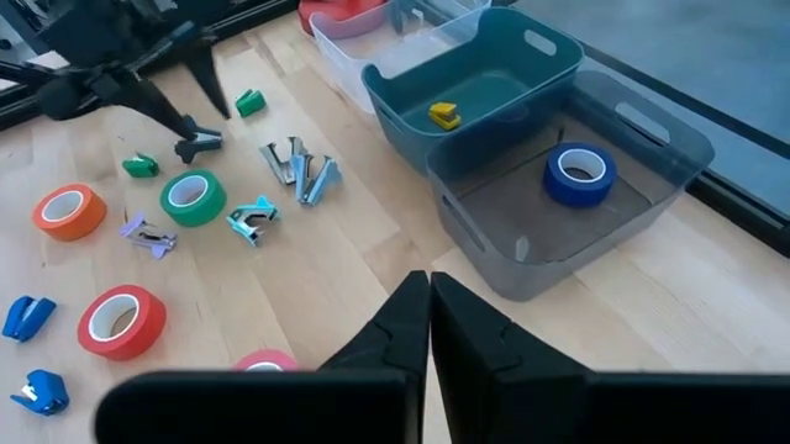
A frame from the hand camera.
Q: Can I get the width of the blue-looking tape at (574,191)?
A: approximately 2.4 in
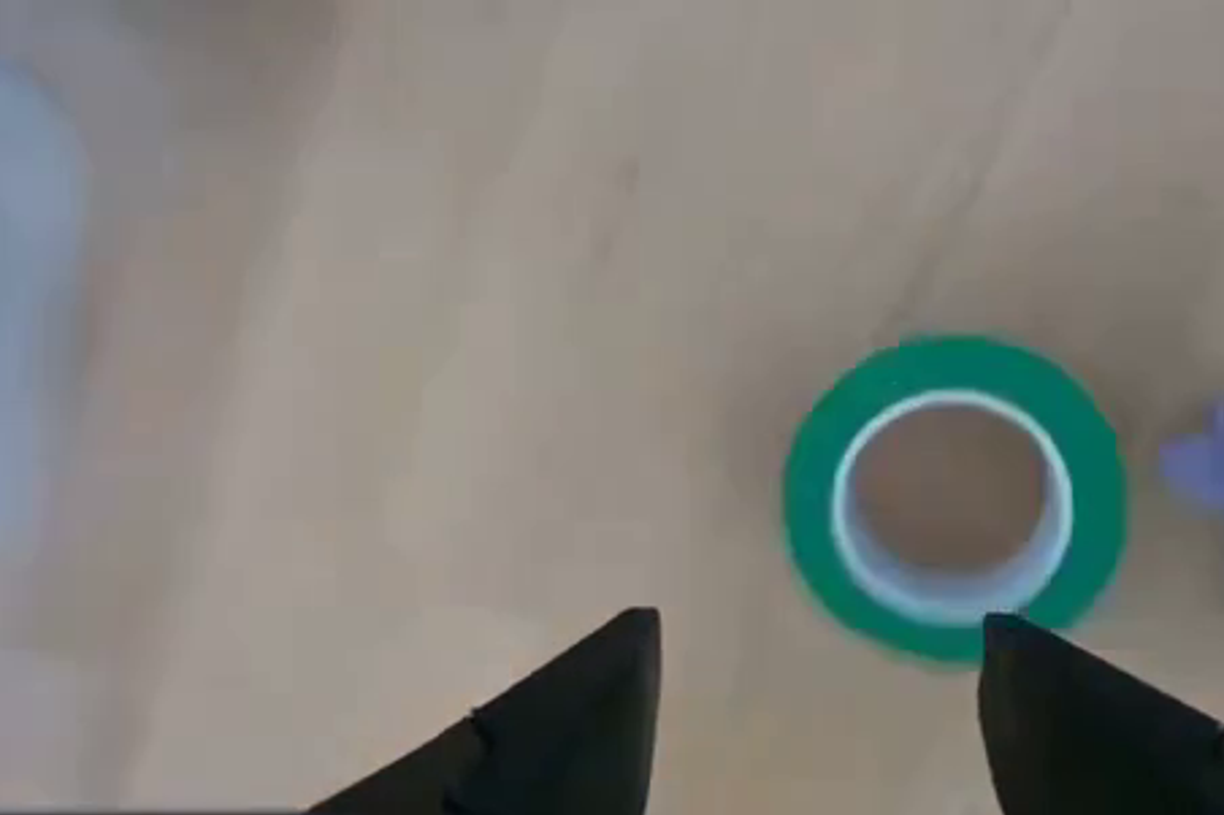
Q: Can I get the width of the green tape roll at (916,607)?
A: approximately 2.3 in
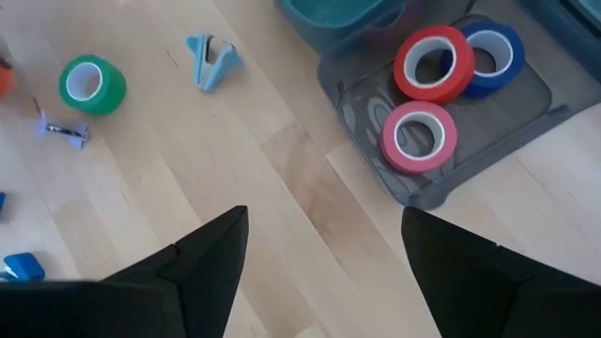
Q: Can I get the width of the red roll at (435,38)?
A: approximately 2.6 in
